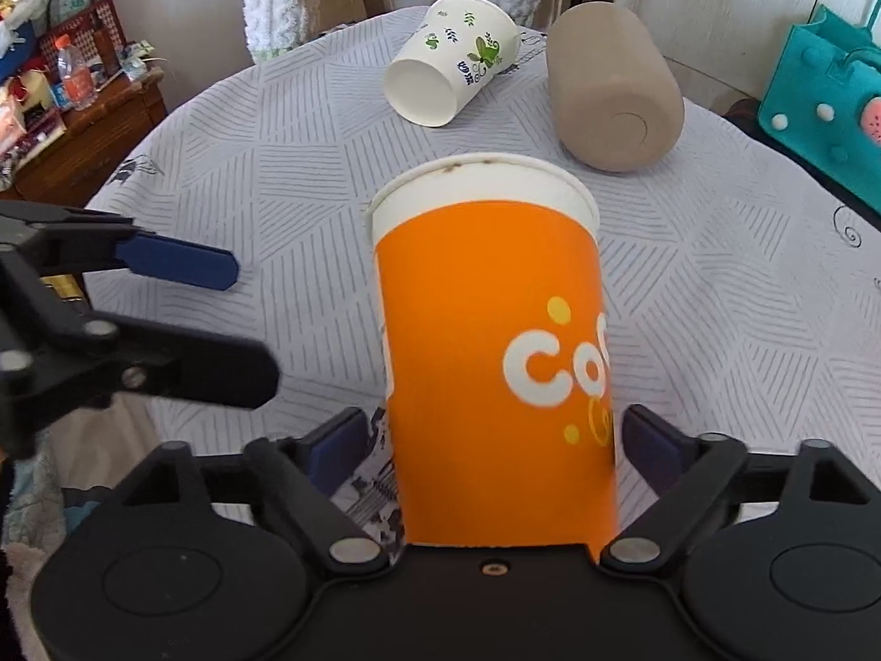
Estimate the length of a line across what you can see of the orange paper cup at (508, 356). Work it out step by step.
Actual span ≈ 6.1 cm
Opposite edges: (386, 365), (607, 349)
Apparent span = √((607 - 386)² + (365 - 349)²) = 222 px
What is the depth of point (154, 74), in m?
0.700
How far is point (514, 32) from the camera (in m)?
0.279
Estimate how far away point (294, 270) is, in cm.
21.4
